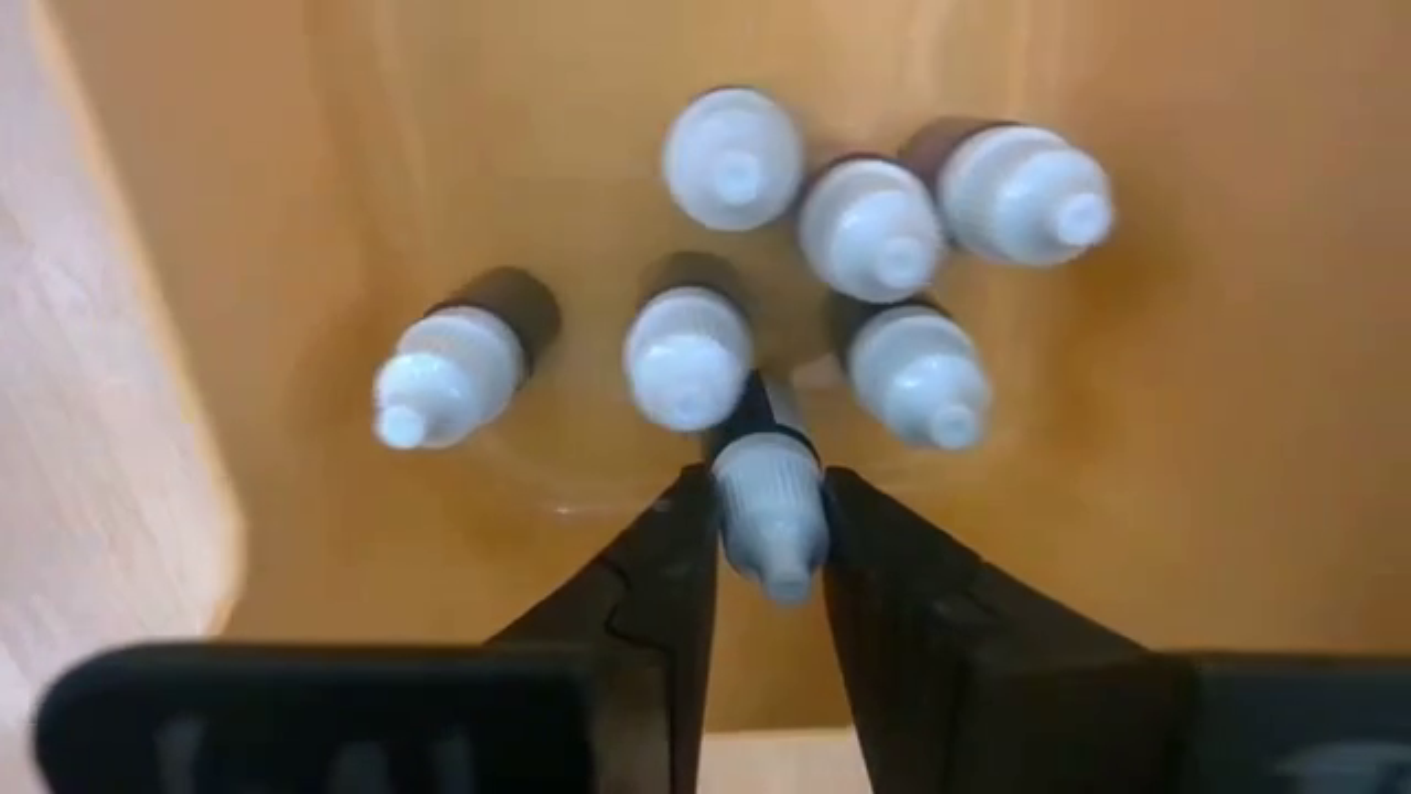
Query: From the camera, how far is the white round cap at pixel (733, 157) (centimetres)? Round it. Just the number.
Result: 8
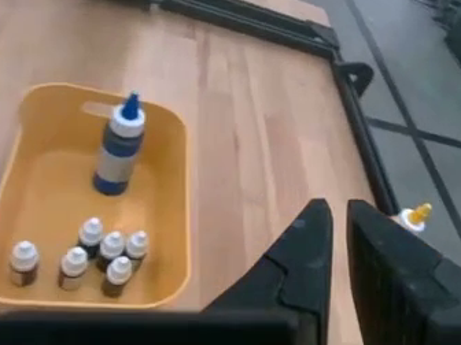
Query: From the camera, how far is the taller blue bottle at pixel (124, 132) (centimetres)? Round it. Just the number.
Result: 38
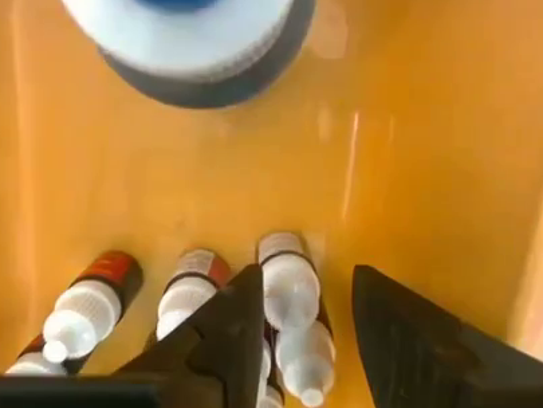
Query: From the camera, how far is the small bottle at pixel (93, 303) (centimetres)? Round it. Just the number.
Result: 12
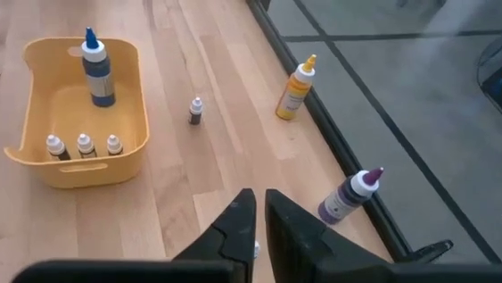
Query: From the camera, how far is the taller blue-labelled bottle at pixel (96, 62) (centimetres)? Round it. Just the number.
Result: 37
